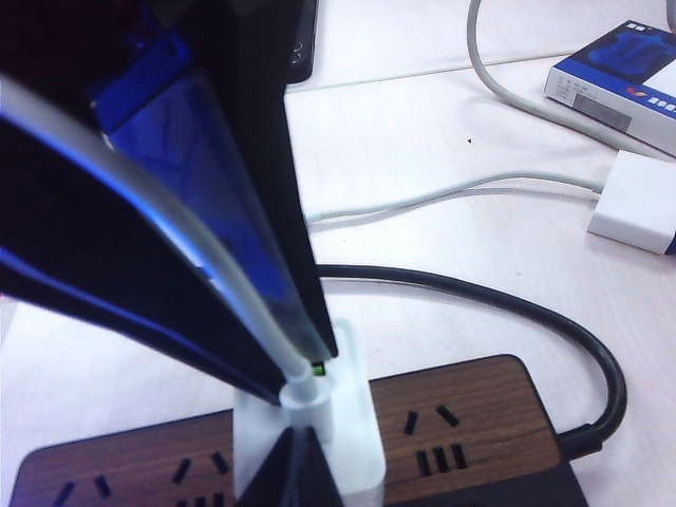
Q1. In this image, is the spot at [534, 41] over 20cm away from the camera? Write 1 for yes and 0 for no.
A1. 1

Q2. Compare the depth of the spot at [625, 121] and the spot at [502, 311]; which is closer to the camera?
A2. the spot at [502, 311]

Q3. Find the depth of the spot at [202, 380].
A3. 24cm

Q4. Is the spot at [505, 133] more than 80cm from where the picture was taken? Write 1 for yes and 0 for no.
A4. 0

